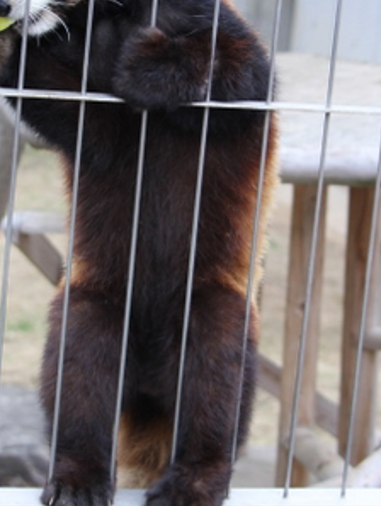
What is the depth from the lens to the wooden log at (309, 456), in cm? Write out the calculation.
Edges: (296, 429), (338, 477)
Real size parallel to the image plane ≈ 18.7 cm
Size in the image = √((338 - 296)² + (477 - 429)²) = 64 px
Focal length ≈ 1190 px
Distance = focal length × real size / size in the image = 1190 × 18.7 / 64 = 347.7 cm
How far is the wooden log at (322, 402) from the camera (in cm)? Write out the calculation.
Edges: (258, 369), (337, 421)
Real size parallel to the image plane ≈ 33.8 cm
Size in the image = √((337 - 258)² + (421 - 369)²) = 95 px
Distance = focal length × real size / size in the image = 1190 × 33.8 / 95 = 423.4 cm
